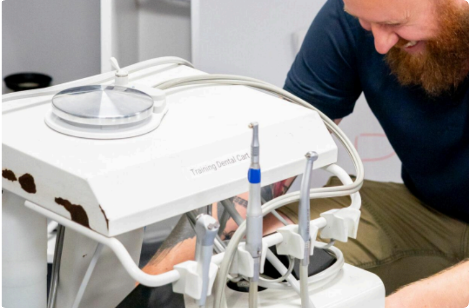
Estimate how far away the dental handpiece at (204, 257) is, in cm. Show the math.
Edges: (211, 216), (198, 305)
Actual size ~ 9.3 cm
Apparent size = sqrt((211 - 198)**2 + (305 - 216)**2) = 90 px
Focal length ~ 1190 px
Depth = focal length * actual size / apparent size = 1190 * 9.3 / 90 = 123.0 cm
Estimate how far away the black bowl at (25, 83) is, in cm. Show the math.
Edges: (4, 83), (52, 77)
Actual size ~ 14.2 cm
Apparent size = sqrt((52 - 4)**2 + (83 - 77)**2) = 48 px
Depth = focal length * actual size / apparent size = 1190 * 14.2 / 48 = 352.0 cm
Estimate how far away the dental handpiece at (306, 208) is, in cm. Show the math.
Edges: (311, 151), (301, 265)
Actual size ~ 12.2 cm
Apparent size = sqrt((311 - 301)**2 + (265 - 151)**2) = 114 px
Depth = focal length * actual size / apparent size = 1190 * 12.2 / 114 = 127.4 cm
